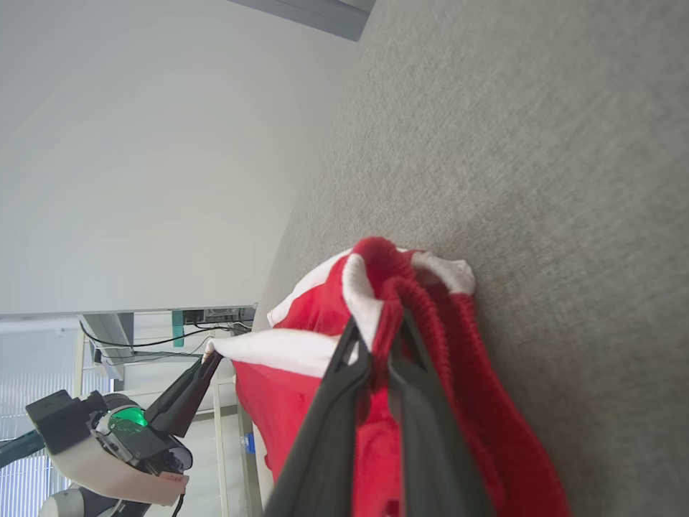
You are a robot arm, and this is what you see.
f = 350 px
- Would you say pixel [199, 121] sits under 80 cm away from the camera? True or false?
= true
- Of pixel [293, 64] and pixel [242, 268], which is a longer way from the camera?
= pixel [242, 268]
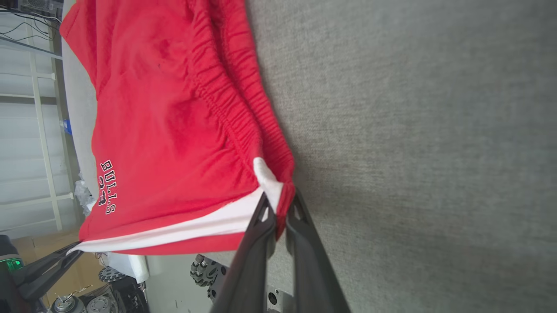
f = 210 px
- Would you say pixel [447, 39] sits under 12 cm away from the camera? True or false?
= true
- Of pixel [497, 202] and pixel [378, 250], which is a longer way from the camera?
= pixel [378, 250]
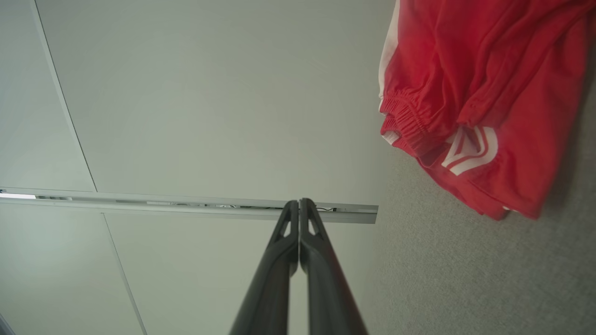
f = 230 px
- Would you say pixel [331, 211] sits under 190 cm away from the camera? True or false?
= true
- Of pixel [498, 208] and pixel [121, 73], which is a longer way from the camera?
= pixel [121, 73]
